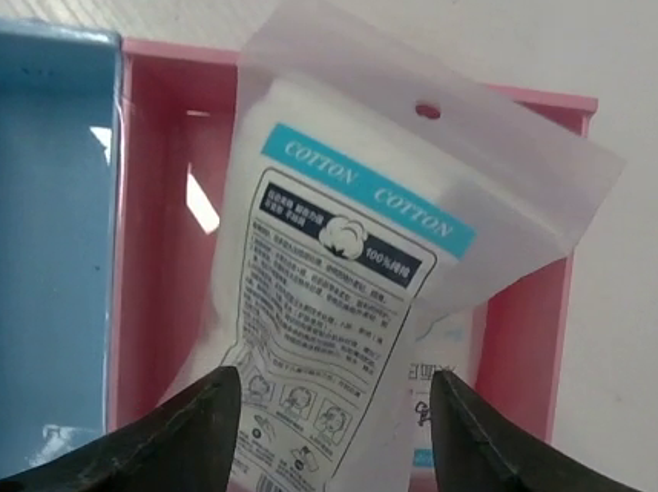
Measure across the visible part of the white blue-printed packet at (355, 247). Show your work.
True size ~ 14.1 cm
Edge pixels: (233, 468), (452, 73)
Apparent size = sqrt((452 - 233)**2 + (468 - 73)**2) = 452 px
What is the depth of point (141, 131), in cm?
18.8
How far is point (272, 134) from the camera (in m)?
0.160
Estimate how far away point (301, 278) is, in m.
0.157
